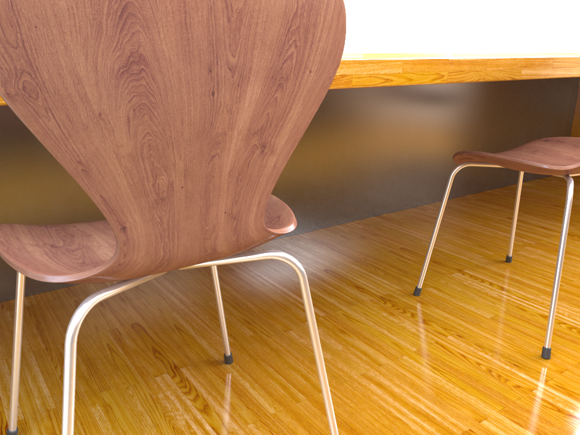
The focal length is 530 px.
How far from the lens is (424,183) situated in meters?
2.18

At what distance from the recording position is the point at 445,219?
2033 millimetres

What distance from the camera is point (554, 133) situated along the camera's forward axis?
2.65 metres

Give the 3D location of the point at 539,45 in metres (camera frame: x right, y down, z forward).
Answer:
(1.77, -1.22, 3.77)

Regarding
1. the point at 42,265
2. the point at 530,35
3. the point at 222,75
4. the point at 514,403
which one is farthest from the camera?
the point at 530,35

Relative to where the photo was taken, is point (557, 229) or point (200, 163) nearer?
point (200, 163)

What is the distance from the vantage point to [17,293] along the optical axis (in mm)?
792

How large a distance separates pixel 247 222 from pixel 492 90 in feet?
6.43

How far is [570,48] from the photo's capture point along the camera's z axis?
3.60 metres

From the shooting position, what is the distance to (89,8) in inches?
17.7

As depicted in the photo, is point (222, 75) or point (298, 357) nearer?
point (222, 75)

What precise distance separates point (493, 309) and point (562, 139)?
49cm

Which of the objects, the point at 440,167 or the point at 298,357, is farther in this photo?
the point at 440,167

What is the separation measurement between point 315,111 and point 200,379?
2.09ft

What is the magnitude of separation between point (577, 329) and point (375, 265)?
56cm

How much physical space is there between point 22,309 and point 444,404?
0.74 meters

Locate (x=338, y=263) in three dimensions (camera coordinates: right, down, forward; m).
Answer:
(0.15, 0.14, 1.61)

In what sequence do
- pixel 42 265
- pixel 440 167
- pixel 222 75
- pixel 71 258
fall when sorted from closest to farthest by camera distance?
pixel 222 75 → pixel 42 265 → pixel 71 258 → pixel 440 167

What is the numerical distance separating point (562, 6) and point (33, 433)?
13.8 ft

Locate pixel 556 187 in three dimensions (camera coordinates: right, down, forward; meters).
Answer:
(1.26, -0.14, 2.51)

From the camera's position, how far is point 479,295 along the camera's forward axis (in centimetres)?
140

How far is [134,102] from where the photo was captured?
498mm

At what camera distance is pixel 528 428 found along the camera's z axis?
0.91 m
